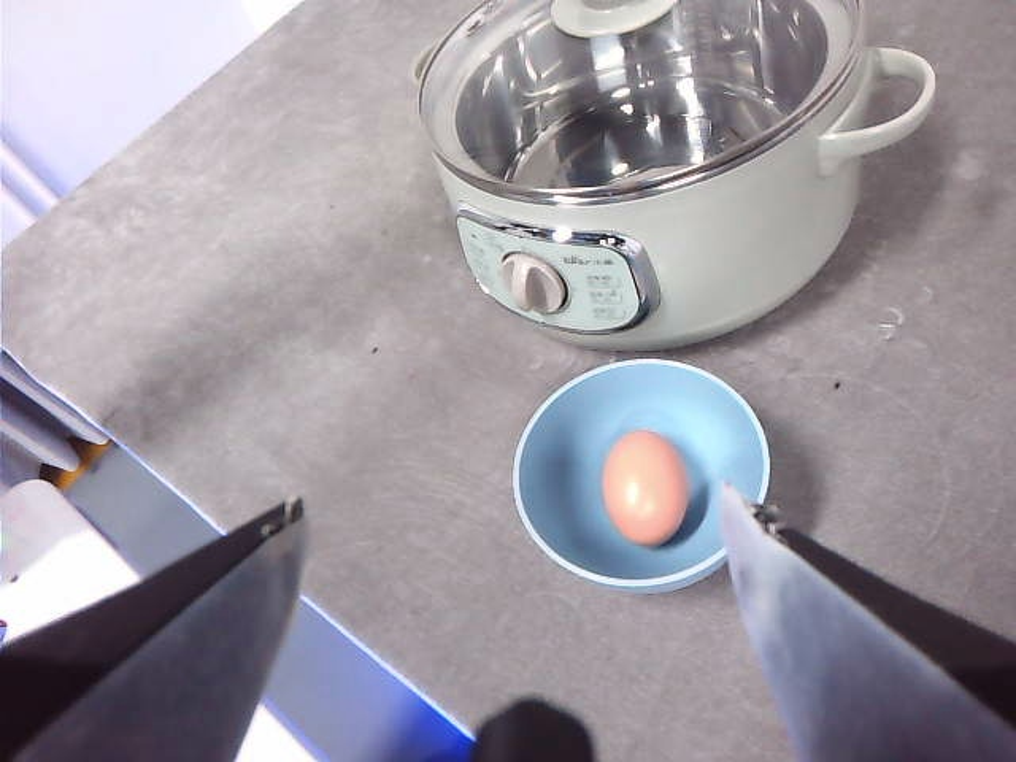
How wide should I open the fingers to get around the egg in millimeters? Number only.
42

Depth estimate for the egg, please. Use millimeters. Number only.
349

